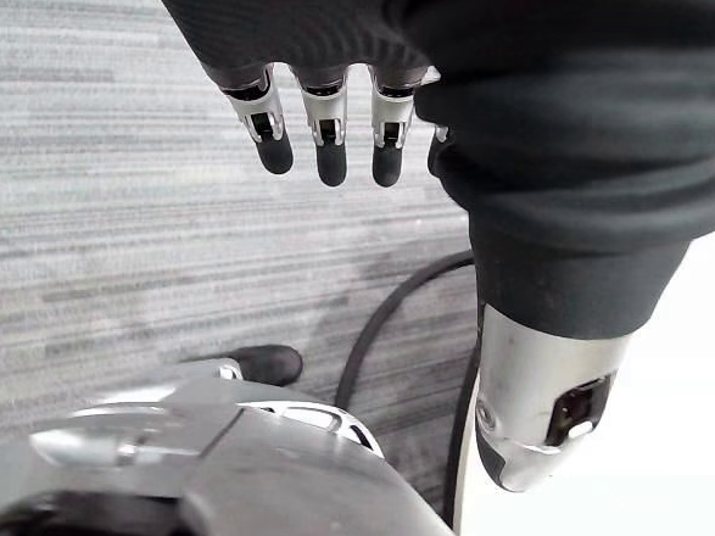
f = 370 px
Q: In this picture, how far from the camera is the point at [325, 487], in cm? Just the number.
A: 14.1
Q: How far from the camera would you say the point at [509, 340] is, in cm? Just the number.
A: 8.1
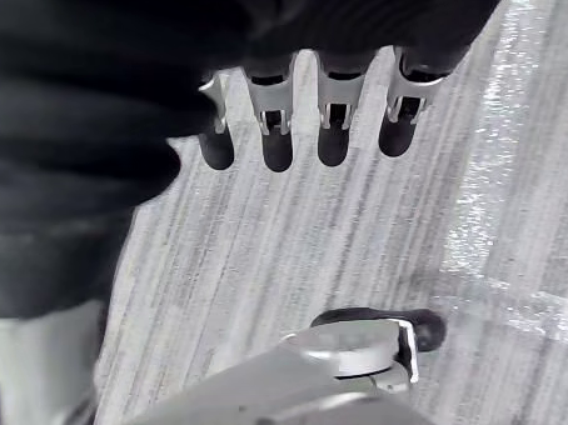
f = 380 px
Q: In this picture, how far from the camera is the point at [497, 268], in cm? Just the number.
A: 51.1
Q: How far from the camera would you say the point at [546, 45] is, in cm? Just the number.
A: 53.4
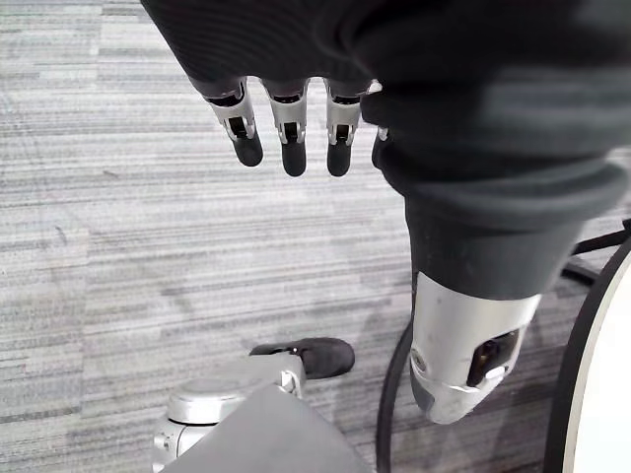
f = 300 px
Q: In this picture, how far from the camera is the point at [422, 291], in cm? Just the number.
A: 8.5
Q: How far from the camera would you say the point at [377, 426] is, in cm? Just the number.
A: 51.8
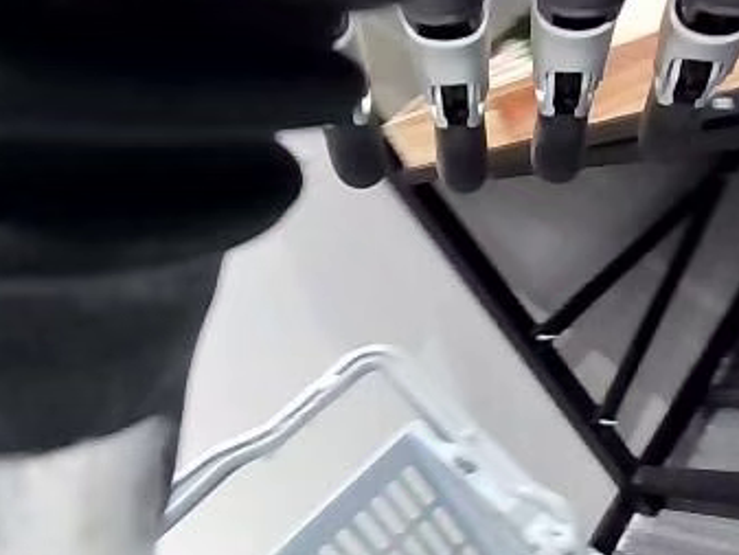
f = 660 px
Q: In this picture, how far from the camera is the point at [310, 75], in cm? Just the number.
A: 6.5
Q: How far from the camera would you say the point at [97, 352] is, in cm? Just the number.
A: 7.0
